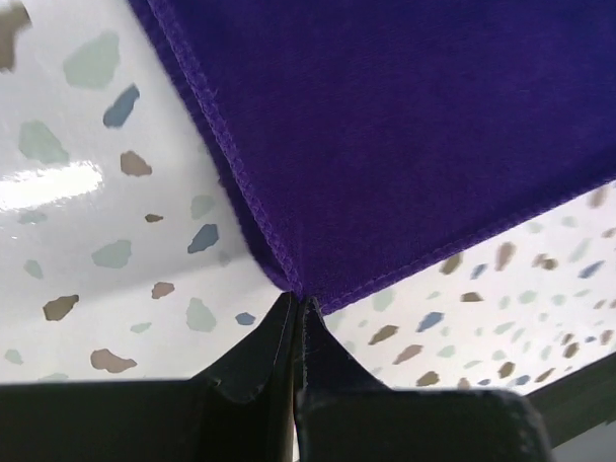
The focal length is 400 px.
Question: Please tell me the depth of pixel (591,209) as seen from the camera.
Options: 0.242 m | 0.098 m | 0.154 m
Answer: 0.242 m

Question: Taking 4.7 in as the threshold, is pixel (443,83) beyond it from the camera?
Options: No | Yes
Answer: Yes

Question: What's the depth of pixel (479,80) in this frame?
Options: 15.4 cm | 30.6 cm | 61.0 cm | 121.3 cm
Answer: 15.4 cm

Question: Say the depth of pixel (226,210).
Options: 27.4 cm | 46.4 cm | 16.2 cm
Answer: 16.2 cm

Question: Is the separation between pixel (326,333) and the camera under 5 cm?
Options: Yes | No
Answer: No

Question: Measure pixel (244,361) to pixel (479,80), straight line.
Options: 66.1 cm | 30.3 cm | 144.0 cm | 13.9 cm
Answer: 13.9 cm

